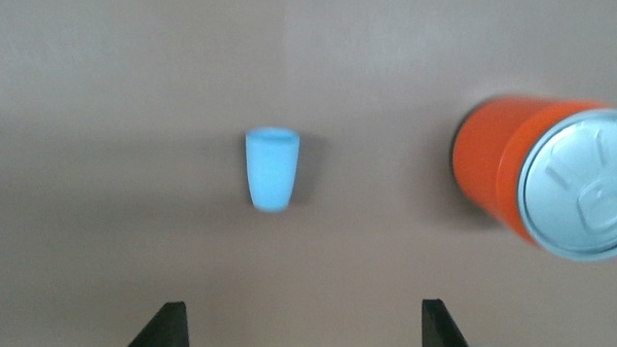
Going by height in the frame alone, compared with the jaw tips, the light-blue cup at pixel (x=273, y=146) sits higher.
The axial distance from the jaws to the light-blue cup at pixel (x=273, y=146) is 15.3 inches.
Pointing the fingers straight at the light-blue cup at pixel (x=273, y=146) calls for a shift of 2.6 inches to the left and 1.4 inches up.
